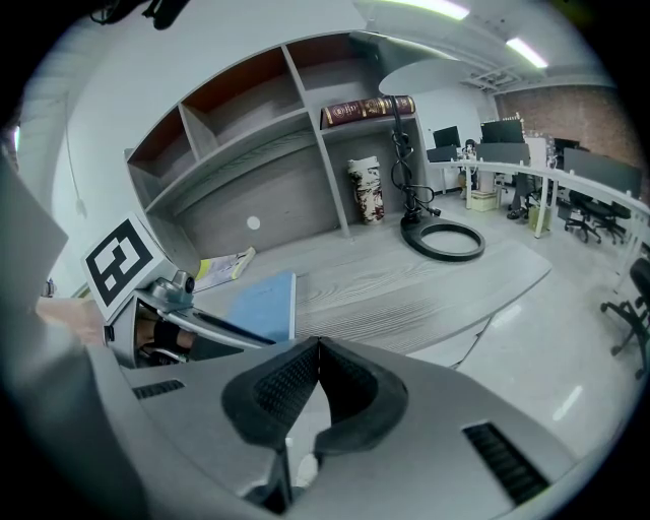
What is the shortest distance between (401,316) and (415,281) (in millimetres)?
67

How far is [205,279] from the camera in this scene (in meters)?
0.454

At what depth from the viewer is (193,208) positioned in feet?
1.530

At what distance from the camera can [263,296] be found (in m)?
0.288

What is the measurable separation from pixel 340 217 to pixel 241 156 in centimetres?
36.2

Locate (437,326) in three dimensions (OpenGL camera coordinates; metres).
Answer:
(0.125, -0.070, -0.137)

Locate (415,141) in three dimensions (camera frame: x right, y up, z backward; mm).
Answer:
(243, 312, -301)

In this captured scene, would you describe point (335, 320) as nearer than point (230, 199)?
Yes

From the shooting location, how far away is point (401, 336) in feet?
0.474

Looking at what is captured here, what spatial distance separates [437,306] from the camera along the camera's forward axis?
15.7 centimetres

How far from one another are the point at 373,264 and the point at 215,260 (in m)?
0.607

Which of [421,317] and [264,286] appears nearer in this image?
[421,317]

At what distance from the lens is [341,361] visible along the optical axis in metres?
0.079

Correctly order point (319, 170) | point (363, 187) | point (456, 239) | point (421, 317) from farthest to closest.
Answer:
point (319, 170) → point (363, 187) → point (456, 239) → point (421, 317)

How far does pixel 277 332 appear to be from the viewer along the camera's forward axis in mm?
201

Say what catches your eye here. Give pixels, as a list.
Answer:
- brown book (366, 109)

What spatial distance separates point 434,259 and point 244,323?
34.1 centimetres

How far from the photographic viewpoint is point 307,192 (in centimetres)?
47.1
